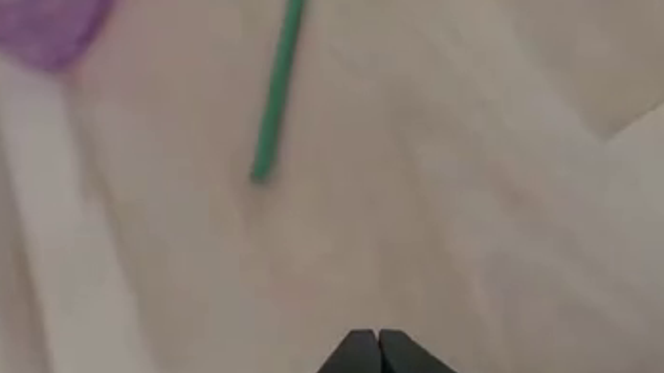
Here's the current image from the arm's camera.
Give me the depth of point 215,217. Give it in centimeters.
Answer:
19.5 centimeters
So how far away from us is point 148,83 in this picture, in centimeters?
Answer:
23.0 centimeters
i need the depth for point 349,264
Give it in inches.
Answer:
6.5 inches
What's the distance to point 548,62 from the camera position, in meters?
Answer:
0.155 meters
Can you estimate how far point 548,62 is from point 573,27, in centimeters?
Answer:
1.0 centimeters
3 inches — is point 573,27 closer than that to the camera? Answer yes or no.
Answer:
no
